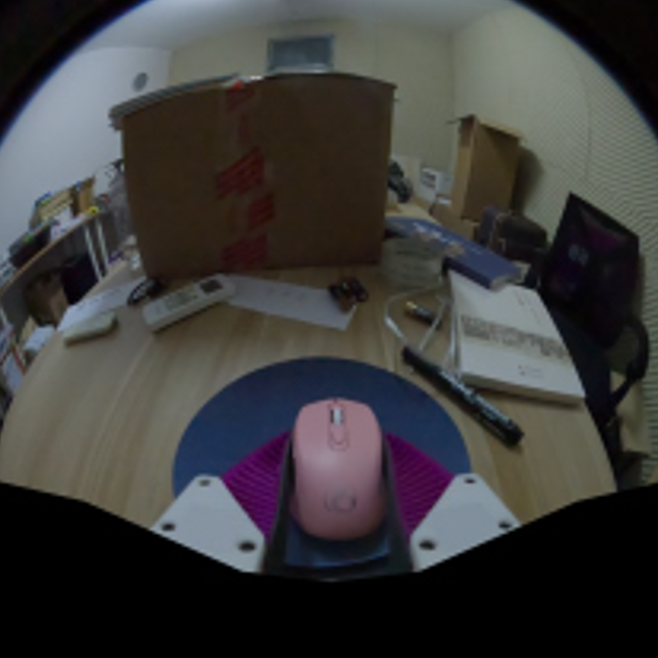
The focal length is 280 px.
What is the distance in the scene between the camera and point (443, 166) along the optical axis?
2.983 m

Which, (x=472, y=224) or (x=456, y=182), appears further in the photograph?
(x=456, y=182)

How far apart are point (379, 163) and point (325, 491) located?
0.402m

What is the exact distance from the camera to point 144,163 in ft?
0.935

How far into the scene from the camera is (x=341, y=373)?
0.840 feet

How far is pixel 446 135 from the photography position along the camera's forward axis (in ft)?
8.897

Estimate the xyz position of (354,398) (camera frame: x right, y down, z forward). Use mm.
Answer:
(22, 60, 233)

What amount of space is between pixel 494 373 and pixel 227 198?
1.317 ft

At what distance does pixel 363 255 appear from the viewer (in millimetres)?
445

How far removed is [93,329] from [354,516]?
1.331ft

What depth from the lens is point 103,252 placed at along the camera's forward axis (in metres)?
1.715

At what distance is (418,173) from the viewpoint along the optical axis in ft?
8.790

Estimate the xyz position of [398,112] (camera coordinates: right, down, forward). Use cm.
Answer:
(87.9, -274.1, 262.9)

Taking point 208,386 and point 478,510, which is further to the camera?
point 208,386

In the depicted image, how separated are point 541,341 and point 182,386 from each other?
16.57 inches

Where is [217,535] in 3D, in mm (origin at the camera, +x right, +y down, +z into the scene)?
(-35, 64, 63)

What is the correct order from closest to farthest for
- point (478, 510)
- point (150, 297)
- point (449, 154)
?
point (478, 510)
point (150, 297)
point (449, 154)

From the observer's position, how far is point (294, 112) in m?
0.286

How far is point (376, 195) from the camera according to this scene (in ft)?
1.252

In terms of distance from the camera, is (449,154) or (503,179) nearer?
(503,179)

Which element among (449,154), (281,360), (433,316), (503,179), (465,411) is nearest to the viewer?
(465,411)

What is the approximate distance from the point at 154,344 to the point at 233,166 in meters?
0.258

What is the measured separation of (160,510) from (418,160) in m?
3.430
